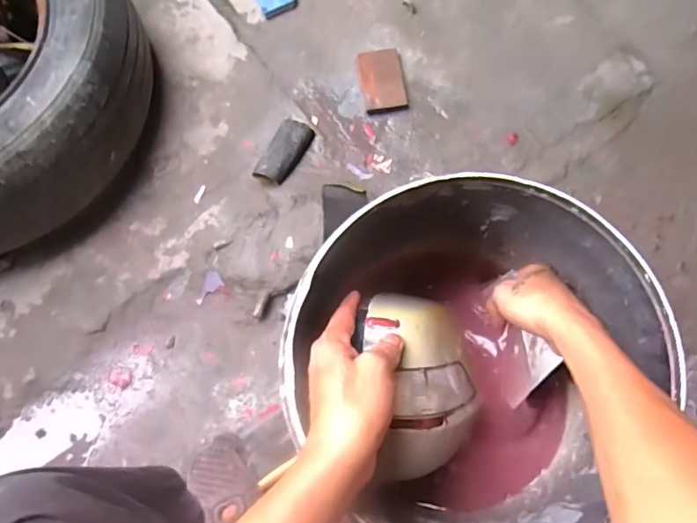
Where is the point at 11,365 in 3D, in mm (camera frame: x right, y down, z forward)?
(-500, 154, 761)

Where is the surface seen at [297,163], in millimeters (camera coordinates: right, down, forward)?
(-84, -161, 842)

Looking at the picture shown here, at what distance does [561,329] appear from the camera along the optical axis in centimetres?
42.6

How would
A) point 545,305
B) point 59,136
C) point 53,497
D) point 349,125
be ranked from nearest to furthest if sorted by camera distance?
point 53,497, point 545,305, point 59,136, point 349,125

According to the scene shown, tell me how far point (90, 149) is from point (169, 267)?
0.20m

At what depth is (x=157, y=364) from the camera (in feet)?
2.52

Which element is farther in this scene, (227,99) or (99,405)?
(227,99)

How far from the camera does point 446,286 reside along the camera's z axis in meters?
0.57

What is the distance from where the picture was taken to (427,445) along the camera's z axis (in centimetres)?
42.6

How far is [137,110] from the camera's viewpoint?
0.81m

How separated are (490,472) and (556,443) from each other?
7.8 cm

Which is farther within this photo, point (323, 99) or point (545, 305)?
point (323, 99)

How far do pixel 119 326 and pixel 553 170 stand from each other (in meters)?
0.73

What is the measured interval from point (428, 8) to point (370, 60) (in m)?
0.16

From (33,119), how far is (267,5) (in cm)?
46.2

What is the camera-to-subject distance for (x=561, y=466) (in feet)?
1.64

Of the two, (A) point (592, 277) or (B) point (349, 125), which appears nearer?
(A) point (592, 277)

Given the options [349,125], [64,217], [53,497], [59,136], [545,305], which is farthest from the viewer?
[349,125]

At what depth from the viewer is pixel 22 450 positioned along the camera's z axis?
729 mm

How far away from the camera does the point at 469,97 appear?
87.8cm

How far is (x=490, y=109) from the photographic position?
2.836 feet

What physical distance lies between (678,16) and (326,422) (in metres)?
1.09

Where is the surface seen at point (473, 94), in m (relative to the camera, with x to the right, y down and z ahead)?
(0.213, -0.285, 0.878)
